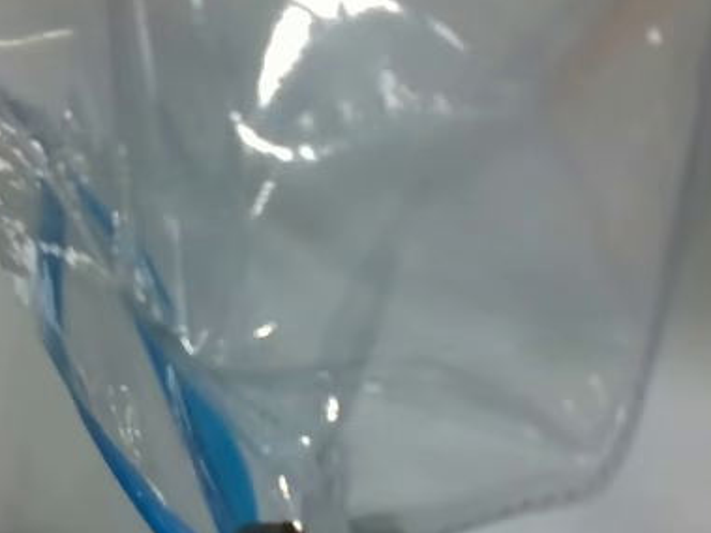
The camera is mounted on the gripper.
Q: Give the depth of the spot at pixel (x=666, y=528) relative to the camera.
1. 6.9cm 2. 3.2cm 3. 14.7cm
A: 3
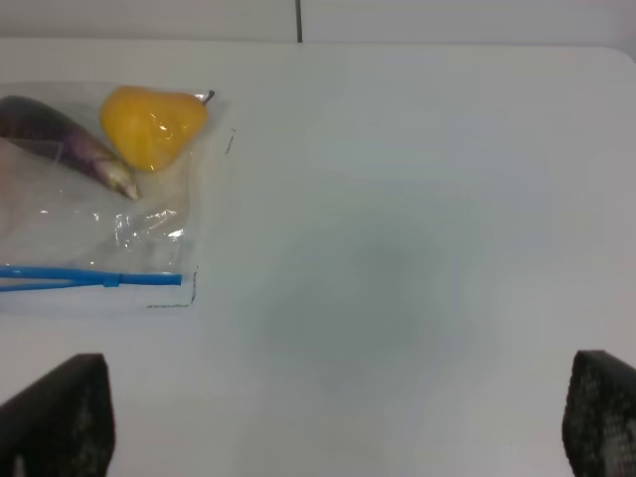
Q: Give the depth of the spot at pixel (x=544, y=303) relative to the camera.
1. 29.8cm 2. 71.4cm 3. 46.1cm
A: 3
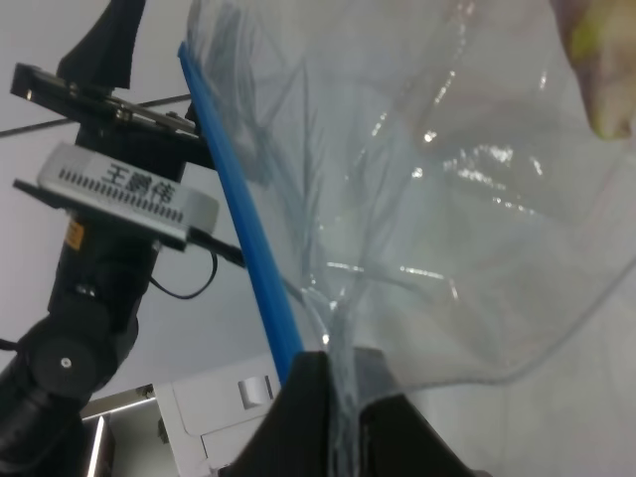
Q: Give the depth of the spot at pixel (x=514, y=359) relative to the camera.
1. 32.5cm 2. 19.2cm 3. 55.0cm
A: 1
